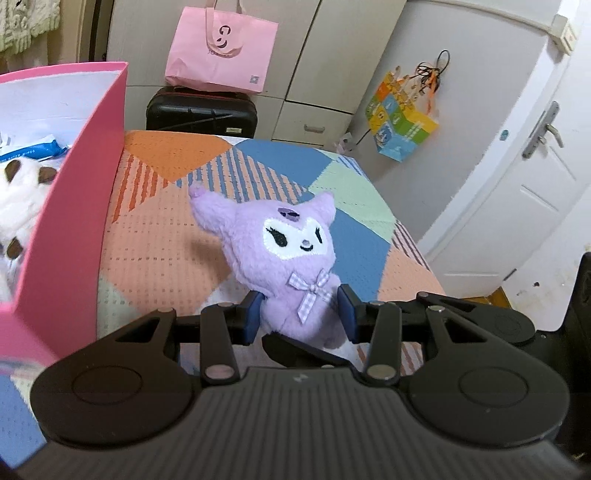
Would you say the point at (x=192, y=66) or the point at (x=122, y=148) is farther from the camera? Answer in JSON.

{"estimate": "point at (x=192, y=66)"}

Straight-line distance, the point at (x=408, y=58) to the point at (x=192, y=66) in mm? Answer in JSON.

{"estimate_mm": 772}

Is the point at (x=342, y=259) in front of the point at (x=105, y=304), as seen from the camera? Answer in JSON.

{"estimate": false}

